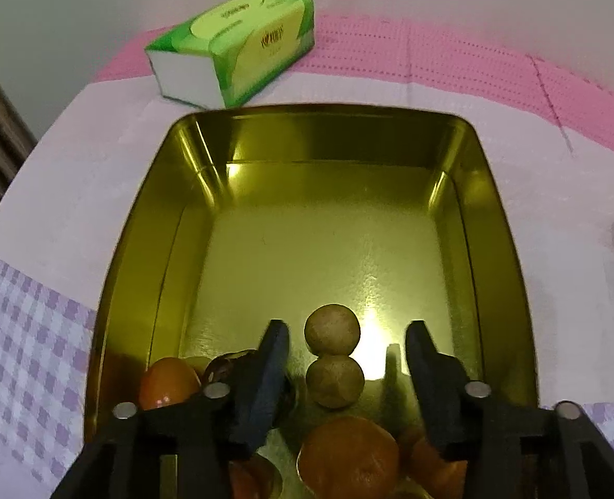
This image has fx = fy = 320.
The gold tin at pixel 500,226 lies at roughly 123 mm from the camera.
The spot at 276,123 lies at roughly 174 mm from the camera.
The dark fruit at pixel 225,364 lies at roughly 128 mm from the camera.
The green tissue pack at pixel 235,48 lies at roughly 199 mm from the camera.
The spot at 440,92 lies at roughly 237 mm from the camera.
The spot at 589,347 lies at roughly 128 mm from the camera.
